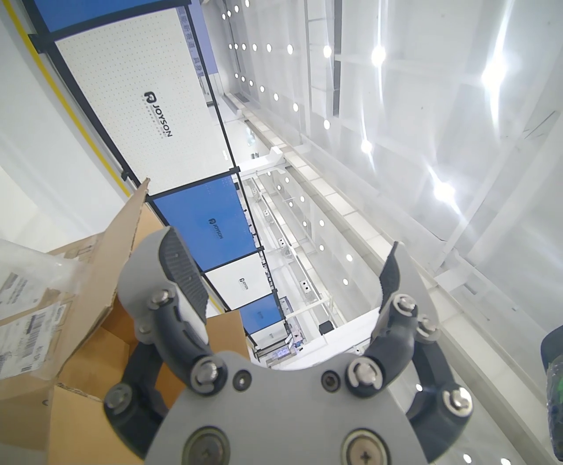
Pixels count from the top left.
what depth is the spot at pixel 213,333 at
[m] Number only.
0.53
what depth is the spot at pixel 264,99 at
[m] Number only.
14.57
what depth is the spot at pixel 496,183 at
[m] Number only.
5.83
